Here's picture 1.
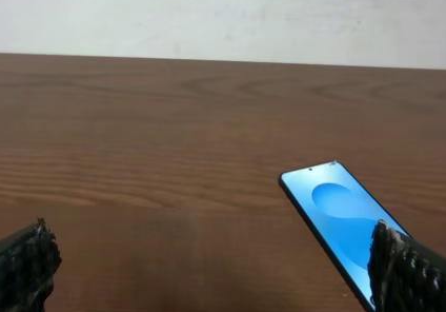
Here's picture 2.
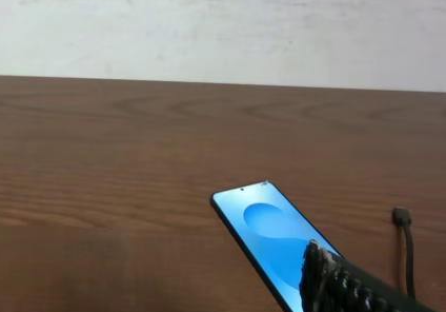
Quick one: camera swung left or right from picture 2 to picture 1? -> left
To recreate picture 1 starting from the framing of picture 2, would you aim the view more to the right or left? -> left
